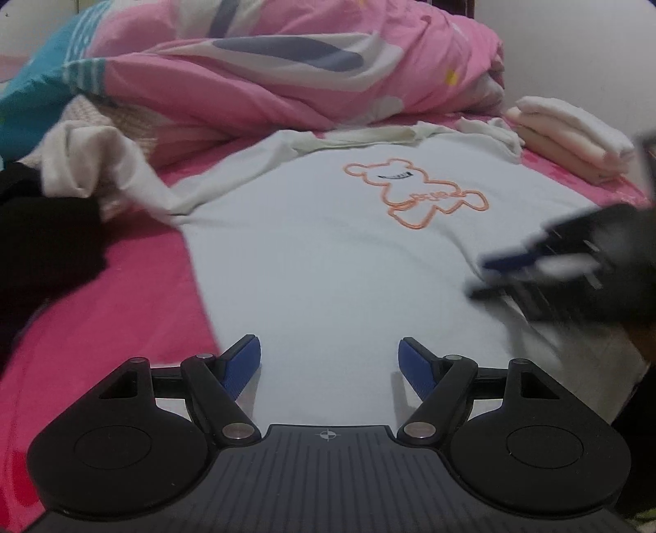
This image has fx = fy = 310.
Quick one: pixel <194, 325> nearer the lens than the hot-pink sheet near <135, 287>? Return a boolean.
True
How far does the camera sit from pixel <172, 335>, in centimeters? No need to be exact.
19
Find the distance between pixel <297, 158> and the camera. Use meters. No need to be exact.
0.42
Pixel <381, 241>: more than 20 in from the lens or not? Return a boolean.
False
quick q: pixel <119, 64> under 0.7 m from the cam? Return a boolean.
True
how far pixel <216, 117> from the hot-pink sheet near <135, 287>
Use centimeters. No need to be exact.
33
